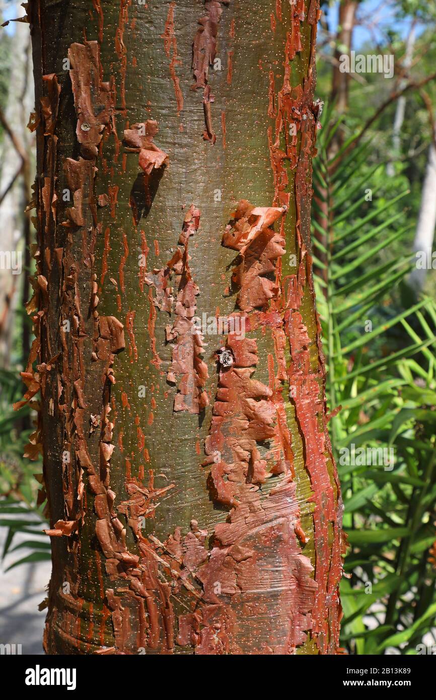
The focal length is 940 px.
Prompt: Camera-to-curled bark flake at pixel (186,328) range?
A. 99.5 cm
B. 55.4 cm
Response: A

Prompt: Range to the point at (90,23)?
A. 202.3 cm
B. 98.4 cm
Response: B

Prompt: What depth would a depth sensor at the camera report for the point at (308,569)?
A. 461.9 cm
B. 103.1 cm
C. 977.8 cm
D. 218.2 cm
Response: B

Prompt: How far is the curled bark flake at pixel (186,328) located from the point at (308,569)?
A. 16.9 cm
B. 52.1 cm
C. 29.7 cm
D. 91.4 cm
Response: C

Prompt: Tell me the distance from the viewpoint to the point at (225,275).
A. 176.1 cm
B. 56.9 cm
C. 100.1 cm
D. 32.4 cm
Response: C

